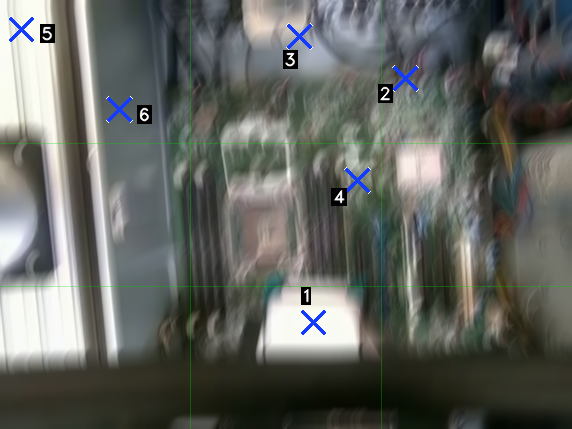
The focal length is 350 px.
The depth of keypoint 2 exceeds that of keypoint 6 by four inches.
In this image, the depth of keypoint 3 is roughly eleven inches.
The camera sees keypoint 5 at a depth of fifteen inches.
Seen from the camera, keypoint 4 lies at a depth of fourteen inches.
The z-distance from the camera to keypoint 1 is seven inches.
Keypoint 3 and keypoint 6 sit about six inches from each other.
